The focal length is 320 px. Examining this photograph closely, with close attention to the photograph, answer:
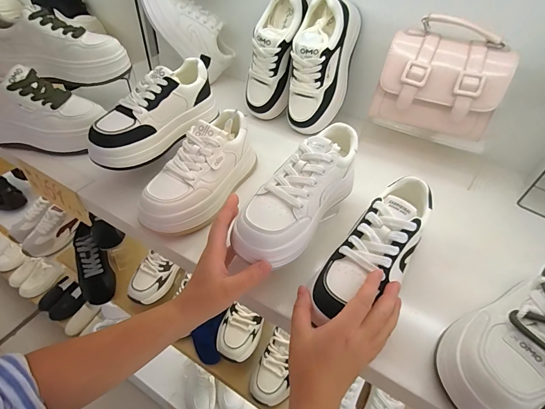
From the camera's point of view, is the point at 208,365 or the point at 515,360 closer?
the point at 515,360

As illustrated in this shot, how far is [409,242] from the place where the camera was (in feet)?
1.288

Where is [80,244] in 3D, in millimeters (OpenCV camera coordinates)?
(-495, 103, 818)

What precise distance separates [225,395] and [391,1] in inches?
45.53

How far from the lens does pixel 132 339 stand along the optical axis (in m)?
0.353

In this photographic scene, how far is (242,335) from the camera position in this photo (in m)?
0.681

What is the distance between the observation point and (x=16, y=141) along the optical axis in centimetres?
57.9

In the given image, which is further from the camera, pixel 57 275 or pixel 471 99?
pixel 57 275

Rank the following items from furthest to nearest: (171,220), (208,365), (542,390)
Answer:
1. (208,365)
2. (171,220)
3. (542,390)

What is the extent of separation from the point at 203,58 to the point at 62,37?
0.844ft

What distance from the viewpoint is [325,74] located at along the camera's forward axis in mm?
568

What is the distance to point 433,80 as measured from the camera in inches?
19.33

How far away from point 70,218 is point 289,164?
890mm

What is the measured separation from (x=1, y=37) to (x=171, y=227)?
0.475m

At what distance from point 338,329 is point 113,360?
0.247 metres

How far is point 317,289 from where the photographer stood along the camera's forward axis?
0.384 m

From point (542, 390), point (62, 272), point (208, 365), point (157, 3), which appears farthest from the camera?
point (62, 272)

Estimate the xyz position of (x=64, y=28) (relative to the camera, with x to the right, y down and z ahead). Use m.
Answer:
(-0.371, -0.315, 0.563)

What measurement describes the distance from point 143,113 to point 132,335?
1.012 ft

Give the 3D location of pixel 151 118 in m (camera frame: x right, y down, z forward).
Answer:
(-0.186, -0.132, 0.487)

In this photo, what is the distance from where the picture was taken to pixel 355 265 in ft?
1.226

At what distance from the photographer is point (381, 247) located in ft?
1.233
